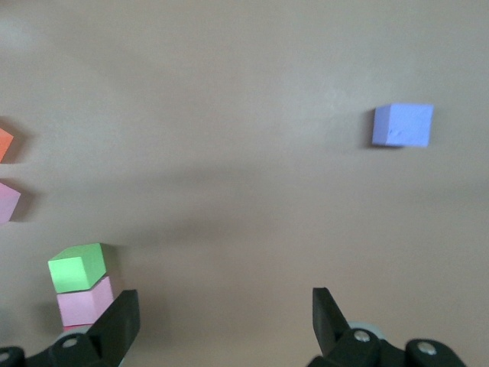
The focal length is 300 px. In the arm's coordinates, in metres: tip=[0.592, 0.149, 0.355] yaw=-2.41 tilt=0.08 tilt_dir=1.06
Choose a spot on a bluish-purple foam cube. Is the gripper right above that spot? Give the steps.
Bluish-purple foam cube: pixel (401, 124)
Going straight down, the gripper lands at: (254, 190)
Gap right in the image ≈ 0.216 m
Gap up in the image ≈ 0.107 m
Image right, in the arm's axes = (cos(yaw), sin(yaw)) = (cos(-2.41), sin(-2.41)) = (-0.744, -0.668)
Image up, in the arm's axes = (-sin(yaw), cos(yaw)) = (0.668, -0.744)
Move = gap right · image right + gap up · image up = 0.216 · (-0.744, -0.668) + 0.107 · (0.668, -0.744) = (-0.089, -0.224) m
Goal = tip + move = (0.592, 0.149) + (-0.089, -0.224) = (0.503, -0.075) m
Length of the move = √((-0.089)² + (-0.224)²) = 0.241 m
Lined up (within 0.02 m)? 0.241 ≥ 0.02, so no
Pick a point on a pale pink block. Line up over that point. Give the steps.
Pale pink block: pixel (80, 307)
Going straight down, the gripper lands at: (254, 190)
Gap right in the image ≈ -0.279 m
Gap up in the image ≈ -0.180 m
Image right, in the arm's axes = (cos(yaw), sin(yaw)) = (cos(-2.41), sin(-2.41)) = (-0.744, -0.668)
Image up, in the arm's axes = (-sin(yaw), cos(yaw)) = (0.668, -0.744)
Move = gap right · image right + gap up · image up = -0.279 · (-0.744, -0.668) + (-0.180) · (0.668, -0.744) = (0.087, 0.320) m
Goal = tip + move = (0.592, 0.149) + (0.087, 0.320) = (0.679, 0.469) m
Length of the move = √(0.087² + 0.320²) = 0.332 m
Lined up to begin with (within 0.02 m)? 0.332 ≥ 0.02, so no
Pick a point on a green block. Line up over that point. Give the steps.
Green block: pixel (77, 267)
Going straight down, the gripper lands at: (254, 190)
Gap right in the image ≈ -0.283 m
Gap up in the image ≈ -0.117 m
Image right, in the arm's axes = (cos(yaw), sin(yaw)) = (cos(-2.41), sin(-2.41)) = (-0.744, -0.668)
Image up, in the arm's axes = (-sin(yaw), cos(yaw)) = (0.668, -0.744)
Move = gap right · image right + gap up · image up = -0.283 · (-0.744, -0.668) + (-0.117) · (0.668, -0.744) = (0.132, 0.276) m
Goal = tip + move = (0.592, 0.149) + (0.132, 0.276) = (0.724, 0.425) m
Length of the move = √(0.132² + 0.276²) = 0.306 m
Lined up to begin with (within 0.02 m)? 0.306 ≥ 0.02, so no
